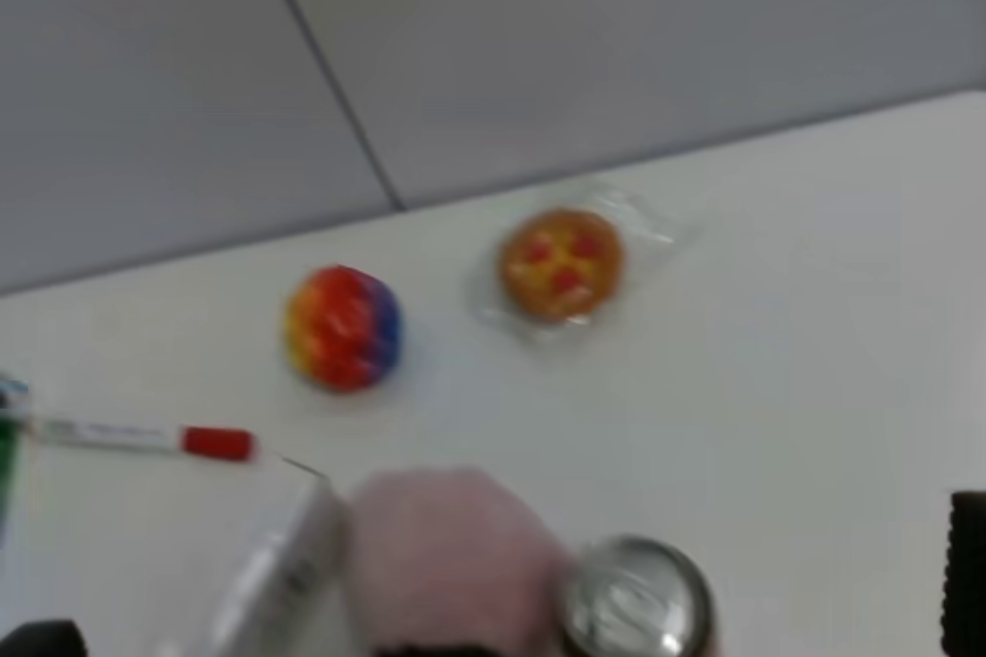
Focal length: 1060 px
the ball located at (342, 314) breadth	6.2 centimetres.
depth to the ball located at (342, 314)	57.9 centimetres.
